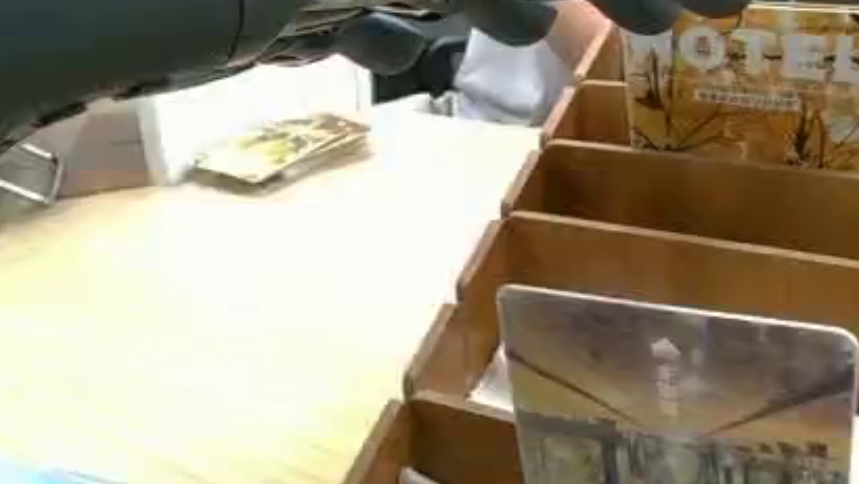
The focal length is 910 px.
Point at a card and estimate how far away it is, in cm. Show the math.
Position in the image: (681, 405)
Endpoints: (518, 434), (846, 478)
Apparent span = √((846 - 518)² + (478 - 434)²) = 331 px
Actual span ≈ 5.2 cm
Depth = focal length × actual span / apparent span = 910 × 5.2 / 331 = 14.3 cm
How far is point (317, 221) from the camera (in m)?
0.496
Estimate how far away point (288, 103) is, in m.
0.612
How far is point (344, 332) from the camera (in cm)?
37.2
